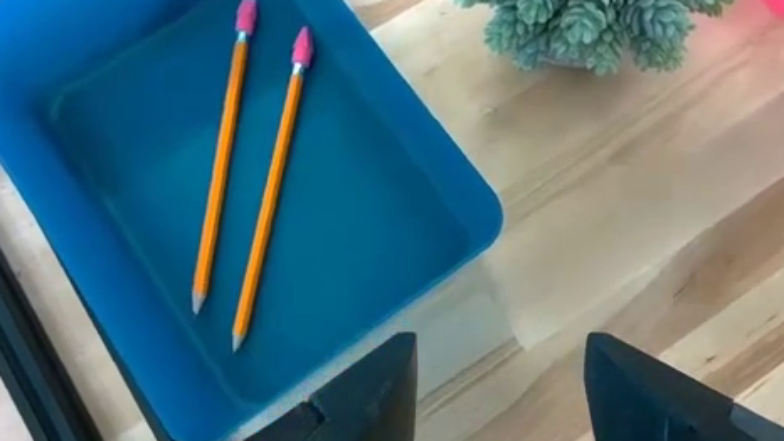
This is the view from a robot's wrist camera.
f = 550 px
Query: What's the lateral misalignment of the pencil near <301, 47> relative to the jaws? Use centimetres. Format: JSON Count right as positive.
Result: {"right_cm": -10.9}
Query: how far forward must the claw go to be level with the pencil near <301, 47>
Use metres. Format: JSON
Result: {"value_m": 0.263}
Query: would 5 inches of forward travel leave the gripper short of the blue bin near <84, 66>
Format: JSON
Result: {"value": true}
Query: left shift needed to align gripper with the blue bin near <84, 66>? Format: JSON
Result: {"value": true}
